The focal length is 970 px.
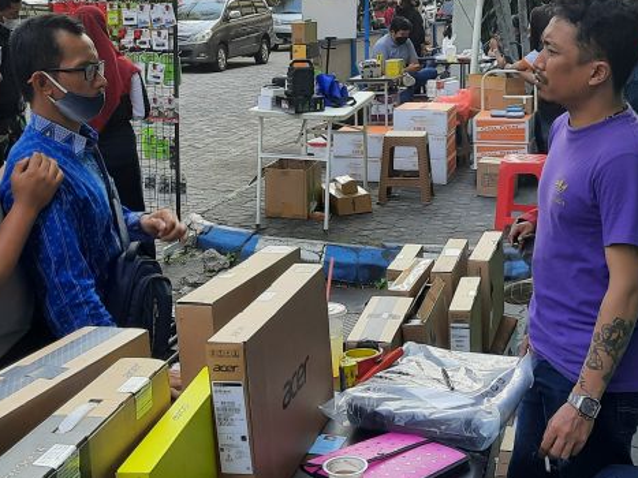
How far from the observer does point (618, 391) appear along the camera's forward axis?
101 inches

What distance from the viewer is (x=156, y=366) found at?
76.5 inches

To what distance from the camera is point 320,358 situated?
8.26 ft

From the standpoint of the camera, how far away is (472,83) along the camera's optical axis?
1130cm

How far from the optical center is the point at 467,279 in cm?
423

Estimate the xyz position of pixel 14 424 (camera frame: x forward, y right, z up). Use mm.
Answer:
(1694, -522, -315)

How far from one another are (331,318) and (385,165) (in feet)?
19.1

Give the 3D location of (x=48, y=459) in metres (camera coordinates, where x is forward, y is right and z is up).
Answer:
(1.54, -0.42, -0.34)

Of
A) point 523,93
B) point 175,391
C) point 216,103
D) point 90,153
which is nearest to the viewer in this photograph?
point 175,391

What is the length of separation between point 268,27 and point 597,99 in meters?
20.8

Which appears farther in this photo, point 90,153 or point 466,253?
point 466,253

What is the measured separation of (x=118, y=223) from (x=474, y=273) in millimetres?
1982

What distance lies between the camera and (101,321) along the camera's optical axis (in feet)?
8.27

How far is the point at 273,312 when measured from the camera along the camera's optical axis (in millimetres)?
2105

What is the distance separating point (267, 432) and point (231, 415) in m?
0.13

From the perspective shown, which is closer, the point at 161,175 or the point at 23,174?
the point at 23,174

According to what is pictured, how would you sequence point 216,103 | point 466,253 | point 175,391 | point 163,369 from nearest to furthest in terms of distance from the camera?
point 163,369, point 175,391, point 466,253, point 216,103

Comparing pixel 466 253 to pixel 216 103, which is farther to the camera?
pixel 216 103

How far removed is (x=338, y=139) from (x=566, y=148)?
658 cm

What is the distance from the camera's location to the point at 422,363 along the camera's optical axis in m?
2.84

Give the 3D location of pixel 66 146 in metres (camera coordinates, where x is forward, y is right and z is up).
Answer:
(2.63, -0.69, 0.25)

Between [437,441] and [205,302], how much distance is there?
698 millimetres

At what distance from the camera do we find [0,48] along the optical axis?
18.9 ft
